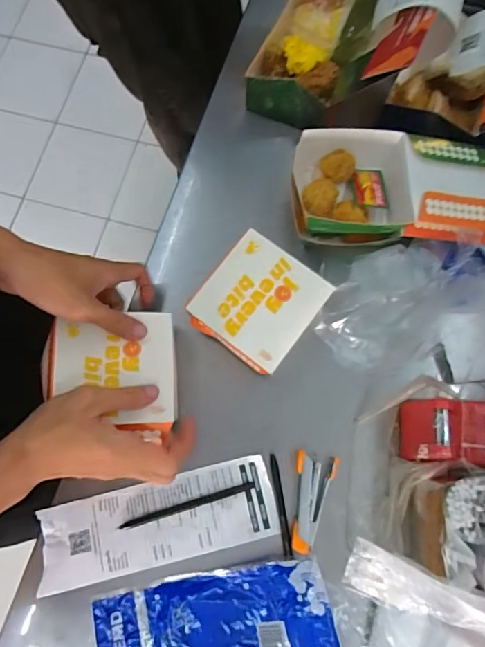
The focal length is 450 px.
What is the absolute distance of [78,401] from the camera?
0.383 meters

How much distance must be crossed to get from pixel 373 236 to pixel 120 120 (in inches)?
55.56

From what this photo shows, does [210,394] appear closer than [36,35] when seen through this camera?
Yes

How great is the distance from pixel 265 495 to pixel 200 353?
16.2 cm

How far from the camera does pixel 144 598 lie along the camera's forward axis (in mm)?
436

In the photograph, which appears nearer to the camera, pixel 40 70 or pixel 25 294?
pixel 25 294

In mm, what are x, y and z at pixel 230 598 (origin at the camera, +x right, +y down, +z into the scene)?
(-11, 258, 427)

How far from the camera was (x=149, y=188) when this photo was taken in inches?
61.40

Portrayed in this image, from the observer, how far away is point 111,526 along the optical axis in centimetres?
45.3

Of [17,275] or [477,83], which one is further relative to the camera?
[477,83]

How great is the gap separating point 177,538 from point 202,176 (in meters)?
0.410

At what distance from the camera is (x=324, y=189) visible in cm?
46.5

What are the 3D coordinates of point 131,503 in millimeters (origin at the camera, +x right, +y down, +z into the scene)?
(-110, 180, 459)

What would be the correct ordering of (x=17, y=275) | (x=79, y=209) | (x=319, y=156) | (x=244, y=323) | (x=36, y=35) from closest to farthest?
(x=17, y=275), (x=244, y=323), (x=319, y=156), (x=79, y=209), (x=36, y=35)

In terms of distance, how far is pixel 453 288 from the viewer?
0.460m

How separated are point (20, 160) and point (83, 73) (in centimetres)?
40.6

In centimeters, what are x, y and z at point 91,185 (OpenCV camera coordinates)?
(-52.7, -48.3, 160.3)

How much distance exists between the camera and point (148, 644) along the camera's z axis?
42.8 cm

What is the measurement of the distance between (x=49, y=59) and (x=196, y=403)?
190.3 centimetres

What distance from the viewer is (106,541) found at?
1.480ft

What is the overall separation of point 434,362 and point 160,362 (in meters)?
0.284

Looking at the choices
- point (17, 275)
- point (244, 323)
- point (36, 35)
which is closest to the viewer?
point (17, 275)

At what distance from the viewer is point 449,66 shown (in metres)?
0.493
